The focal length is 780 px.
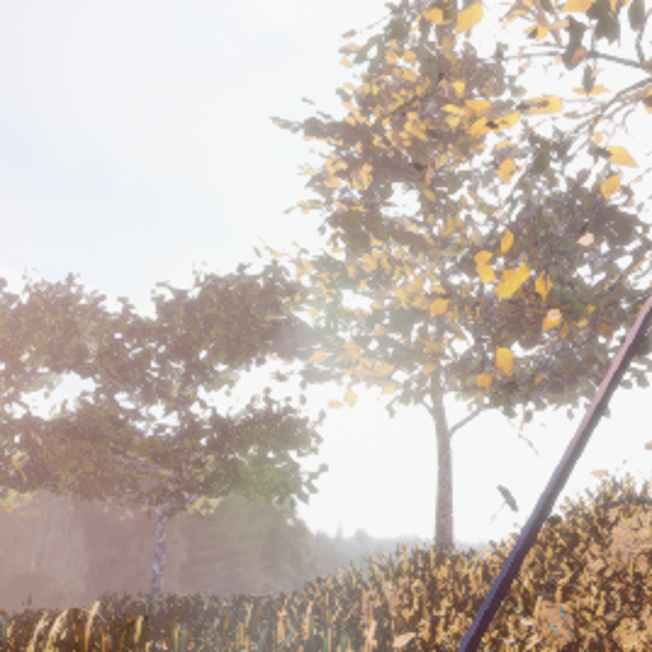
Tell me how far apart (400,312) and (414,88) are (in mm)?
15105

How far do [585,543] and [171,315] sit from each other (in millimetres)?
27081

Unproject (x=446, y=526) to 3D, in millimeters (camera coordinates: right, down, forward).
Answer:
(6260, 10385, 42575)

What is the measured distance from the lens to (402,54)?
43.9 metres

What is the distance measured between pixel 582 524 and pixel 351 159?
28.8 metres

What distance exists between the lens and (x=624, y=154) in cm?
2227

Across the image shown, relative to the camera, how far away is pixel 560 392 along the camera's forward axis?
142ft

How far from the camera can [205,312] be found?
141ft

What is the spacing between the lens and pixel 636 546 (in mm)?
20671

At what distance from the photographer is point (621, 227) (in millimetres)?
39184

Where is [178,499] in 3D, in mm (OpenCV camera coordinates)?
(-7964, 9055, 42259)

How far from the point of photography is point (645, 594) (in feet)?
61.8

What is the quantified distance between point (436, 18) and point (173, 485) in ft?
101

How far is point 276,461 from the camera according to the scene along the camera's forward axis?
41486 mm

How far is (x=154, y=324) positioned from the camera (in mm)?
42289

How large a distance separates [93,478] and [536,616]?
96.7 ft

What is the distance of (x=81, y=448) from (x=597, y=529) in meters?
27.2

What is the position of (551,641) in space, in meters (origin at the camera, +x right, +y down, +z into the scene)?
(4.99, 6.94, 18.32)
